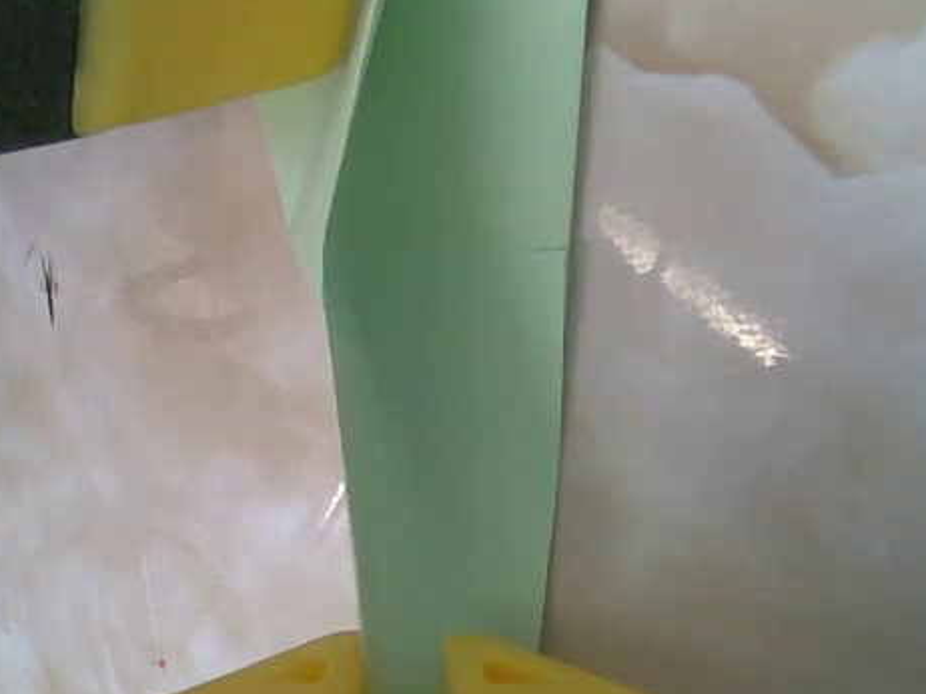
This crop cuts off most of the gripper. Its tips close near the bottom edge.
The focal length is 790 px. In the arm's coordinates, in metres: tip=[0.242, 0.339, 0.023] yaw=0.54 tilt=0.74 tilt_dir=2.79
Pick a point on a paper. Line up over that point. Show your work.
Paper: at (453, 341)
Going straight down, the gripper lands at: (417, 665)
Offset right in the image ≈ 0.003 m
Offset up in the image ≈ 0.039 m
Image right, in the arm's axes = (cos(yaw), sin(yaw)) = (cos(0.54), sin(0.54)) = (0.858, 0.514)
Image up, in the arm's axes = (-sin(yaw), cos(yaw)) = (-0.514, 0.858)
Move = offset right * image right + offset up * image up = 0.003 * (0.858, 0.514) + 0.039 * (-0.514, 0.858) = (-0.017, 0.035) m
Goal = tip + move = (0.242, 0.339) + (-0.017, 0.035) = (0.225, 0.374) m
Distance to move = sqrt((-0.017)^2 + 0.035^2) = 0.039 m
Lined up already (within 0.02 m)? 0.039 >= 0.02, so no
